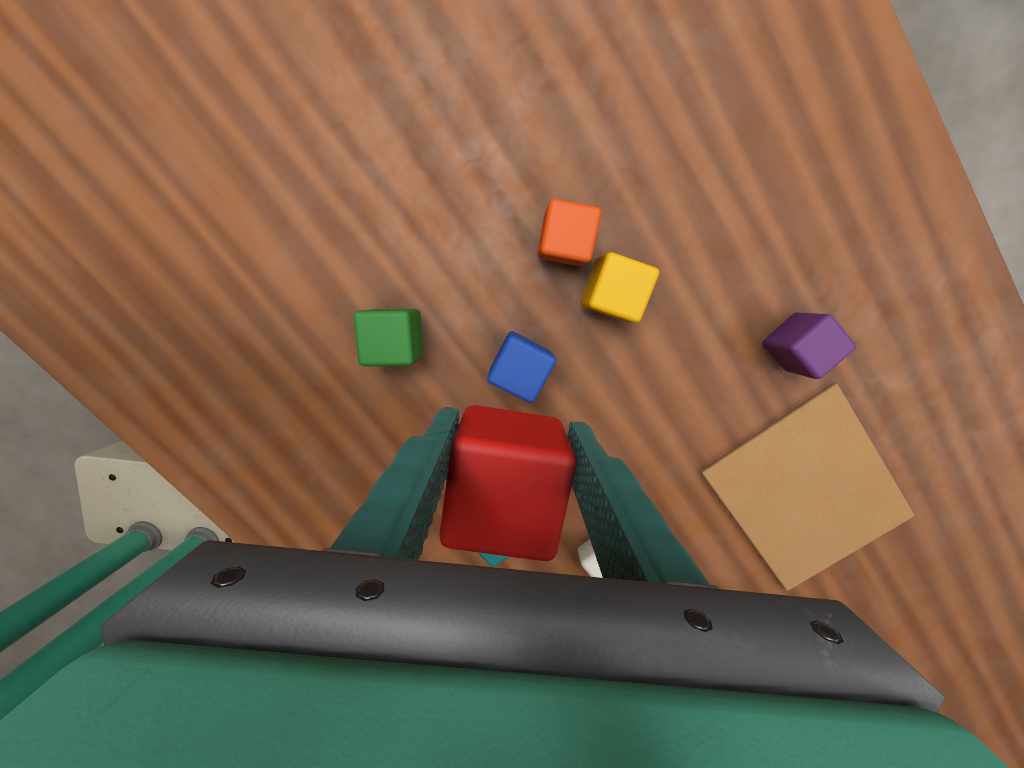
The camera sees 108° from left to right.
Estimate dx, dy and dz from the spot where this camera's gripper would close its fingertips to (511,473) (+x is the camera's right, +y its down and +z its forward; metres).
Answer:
(-0.001, 0.013, -0.036)

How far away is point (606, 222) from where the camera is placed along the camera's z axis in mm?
425

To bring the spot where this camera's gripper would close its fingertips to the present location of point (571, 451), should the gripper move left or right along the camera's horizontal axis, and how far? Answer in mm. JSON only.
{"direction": "right", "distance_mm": 28}

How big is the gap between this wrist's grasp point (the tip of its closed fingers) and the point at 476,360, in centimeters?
26.5

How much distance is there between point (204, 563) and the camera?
0.066 metres

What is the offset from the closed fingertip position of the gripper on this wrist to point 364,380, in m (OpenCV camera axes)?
(-0.186, -0.033, 0.259)

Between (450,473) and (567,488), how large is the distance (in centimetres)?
5.5

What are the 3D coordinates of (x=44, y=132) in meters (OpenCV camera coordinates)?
(-0.504, -0.271, 0.398)

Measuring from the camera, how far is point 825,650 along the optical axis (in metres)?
0.063

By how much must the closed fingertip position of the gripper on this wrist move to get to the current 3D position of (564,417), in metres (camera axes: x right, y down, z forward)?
(0.068, 0.015, 0.273)

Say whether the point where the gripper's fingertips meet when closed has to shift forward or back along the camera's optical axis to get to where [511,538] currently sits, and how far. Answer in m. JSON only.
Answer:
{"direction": "back", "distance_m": 0.028}

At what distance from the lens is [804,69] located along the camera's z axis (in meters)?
0.392

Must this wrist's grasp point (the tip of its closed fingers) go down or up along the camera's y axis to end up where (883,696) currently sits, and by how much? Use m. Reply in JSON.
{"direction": "down", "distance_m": 0.020}

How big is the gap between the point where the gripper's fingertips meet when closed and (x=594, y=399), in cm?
28.8

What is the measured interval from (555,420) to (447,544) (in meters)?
0.088

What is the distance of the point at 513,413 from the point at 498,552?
74 millimetres

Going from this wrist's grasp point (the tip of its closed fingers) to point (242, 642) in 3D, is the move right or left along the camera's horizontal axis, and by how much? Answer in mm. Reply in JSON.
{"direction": "left", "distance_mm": 40}

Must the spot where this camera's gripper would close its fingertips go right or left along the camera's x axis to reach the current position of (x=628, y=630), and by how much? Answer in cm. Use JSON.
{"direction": "right", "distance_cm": 1.9}

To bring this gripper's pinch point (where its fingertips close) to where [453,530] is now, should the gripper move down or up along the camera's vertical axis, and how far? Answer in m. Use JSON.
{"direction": "down", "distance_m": 0.042}

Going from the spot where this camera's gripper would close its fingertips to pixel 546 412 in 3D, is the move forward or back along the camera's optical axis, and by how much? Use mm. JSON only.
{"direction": "forward", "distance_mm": 271}
